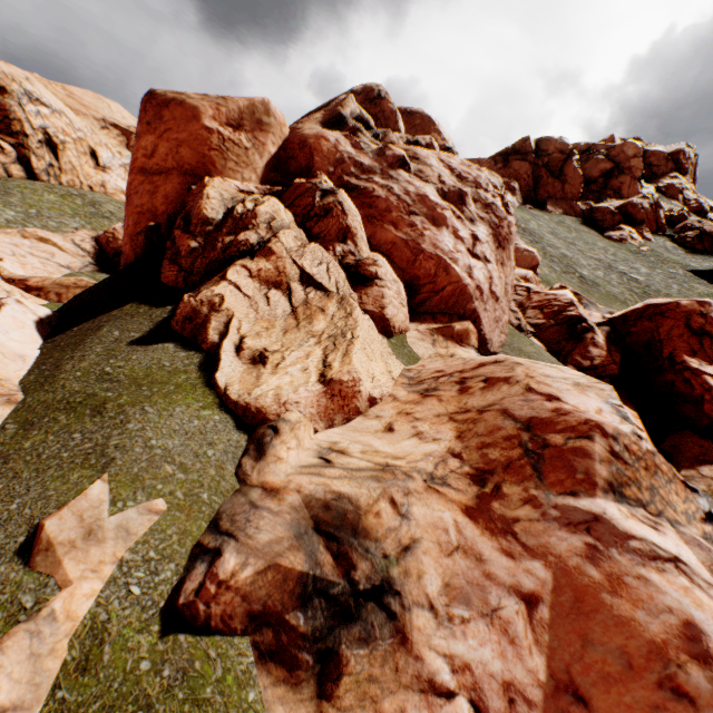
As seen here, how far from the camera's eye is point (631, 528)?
3.65 meters

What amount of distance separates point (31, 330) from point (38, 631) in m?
5.59

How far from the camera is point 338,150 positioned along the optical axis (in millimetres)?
10828

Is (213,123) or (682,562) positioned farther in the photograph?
(213,123)

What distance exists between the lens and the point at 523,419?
4.99 meters

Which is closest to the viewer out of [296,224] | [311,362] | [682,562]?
[682,562]

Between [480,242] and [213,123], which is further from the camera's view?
[480,242]

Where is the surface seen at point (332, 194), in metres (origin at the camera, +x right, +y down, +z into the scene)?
(-0.64, -4.34, 9.55)

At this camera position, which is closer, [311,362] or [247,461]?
[247,461]

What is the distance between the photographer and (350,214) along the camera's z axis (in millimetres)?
9367

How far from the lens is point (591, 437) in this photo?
443cm

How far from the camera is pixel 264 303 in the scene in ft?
22.6

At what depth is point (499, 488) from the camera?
4438 mm

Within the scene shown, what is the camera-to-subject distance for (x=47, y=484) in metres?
3.50

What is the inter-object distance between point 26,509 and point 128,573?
1.20 m

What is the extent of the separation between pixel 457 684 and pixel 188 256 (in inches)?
302

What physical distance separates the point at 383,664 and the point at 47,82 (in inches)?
3722

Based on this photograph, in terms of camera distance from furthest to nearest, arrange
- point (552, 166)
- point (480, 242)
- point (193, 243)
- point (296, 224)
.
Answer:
point (552, 166), point (480, 242), point (296, 224), point (193, 243)

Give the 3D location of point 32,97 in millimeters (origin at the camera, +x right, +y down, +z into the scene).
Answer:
(-41759, -33422, 46000)

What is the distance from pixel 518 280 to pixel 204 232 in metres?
20.0

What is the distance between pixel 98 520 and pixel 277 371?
2.84 metres

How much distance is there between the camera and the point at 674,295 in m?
36.2

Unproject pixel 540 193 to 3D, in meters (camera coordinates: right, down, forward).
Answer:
(28.74, -25.44, 55.56)
